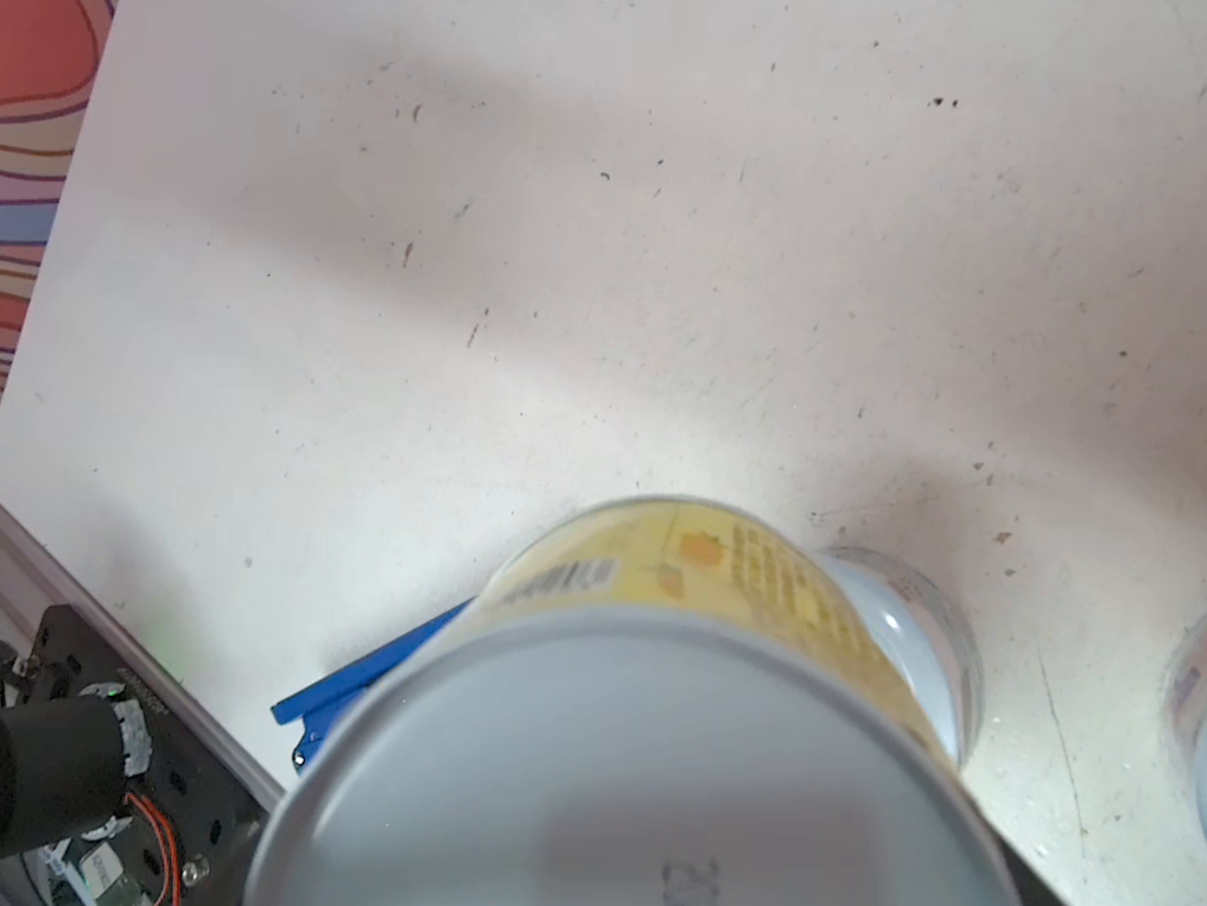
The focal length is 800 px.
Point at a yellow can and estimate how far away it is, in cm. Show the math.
Location: (641, 876)
Edges: (280, 806), (974, 806)
Apparent span = 974 - 280 = 694 px
True span ≈ 6.3 cm
Depth = focal length × true span / apparent span = 800 × 6.3 / 694 = 7.3 cm
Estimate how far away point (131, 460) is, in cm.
45.6
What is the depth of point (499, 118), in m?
0.351
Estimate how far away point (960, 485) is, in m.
0.242
